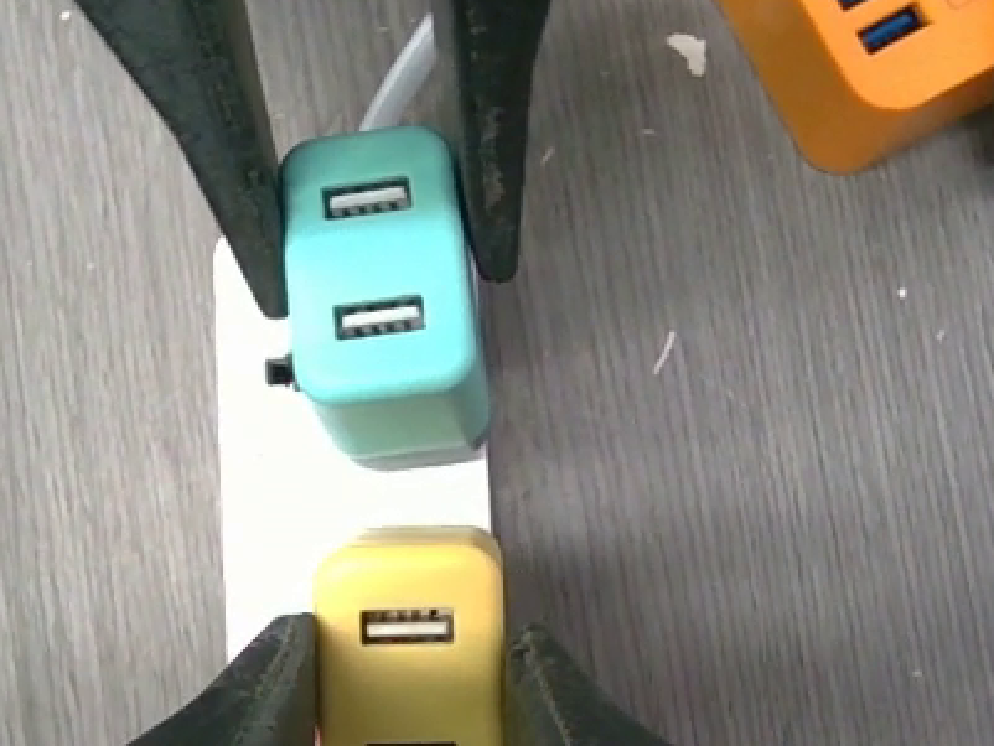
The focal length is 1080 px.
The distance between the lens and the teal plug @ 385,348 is 14.8 cm.
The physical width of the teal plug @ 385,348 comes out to 2.6 cm.
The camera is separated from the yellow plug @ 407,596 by 14.1 cm.
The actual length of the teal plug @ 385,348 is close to 4.9 cm.
